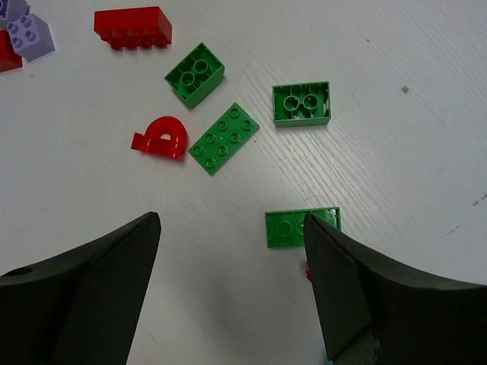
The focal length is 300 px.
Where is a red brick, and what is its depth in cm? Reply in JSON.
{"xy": [133, 28], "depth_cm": 26.8}
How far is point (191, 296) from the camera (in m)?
0.280
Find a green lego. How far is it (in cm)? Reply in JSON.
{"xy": [293, 226], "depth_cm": 26.2}
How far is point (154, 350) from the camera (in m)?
0.283
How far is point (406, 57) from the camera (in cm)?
26.0
